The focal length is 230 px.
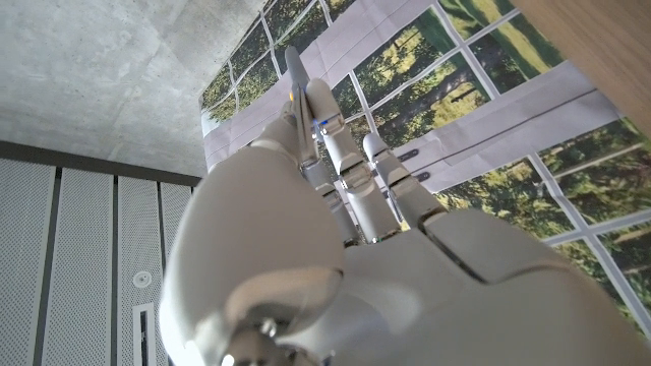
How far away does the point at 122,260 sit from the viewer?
41.39 inches

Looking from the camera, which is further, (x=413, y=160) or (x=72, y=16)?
(x=72, y=16)

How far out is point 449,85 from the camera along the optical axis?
1.360ft

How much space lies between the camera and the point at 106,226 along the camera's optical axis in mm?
1064

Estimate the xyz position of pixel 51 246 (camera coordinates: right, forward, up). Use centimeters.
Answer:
(-108.6, 91.4, -21.5)

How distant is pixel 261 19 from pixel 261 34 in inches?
2.17

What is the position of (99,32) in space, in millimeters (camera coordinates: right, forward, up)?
(-733, 750, 476)

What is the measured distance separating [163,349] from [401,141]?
1.289 m

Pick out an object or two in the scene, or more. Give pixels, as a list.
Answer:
- thin grey blade [298, 77]

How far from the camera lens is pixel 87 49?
2.557 feet

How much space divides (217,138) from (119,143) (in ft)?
2.485

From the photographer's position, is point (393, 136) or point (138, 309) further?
point (138, 309)

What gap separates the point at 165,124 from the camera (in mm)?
1123

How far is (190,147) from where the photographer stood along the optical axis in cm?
131.0

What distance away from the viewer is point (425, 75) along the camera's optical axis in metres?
0.442

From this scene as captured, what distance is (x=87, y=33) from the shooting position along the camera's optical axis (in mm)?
743

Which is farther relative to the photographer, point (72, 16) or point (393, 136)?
point (72, 16)

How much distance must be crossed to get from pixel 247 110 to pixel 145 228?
2.978ft
